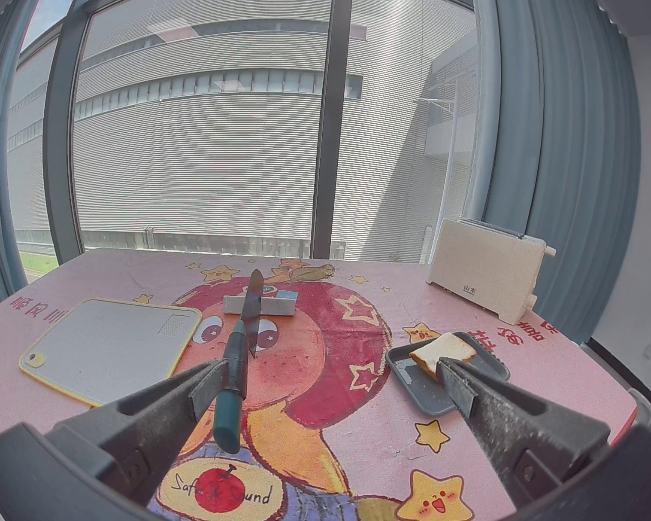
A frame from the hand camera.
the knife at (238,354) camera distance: 193 millimeters.
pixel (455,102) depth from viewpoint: 722 millimeters.
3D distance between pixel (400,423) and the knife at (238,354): 175 millimeters.
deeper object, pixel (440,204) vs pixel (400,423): Pixel (440,204).
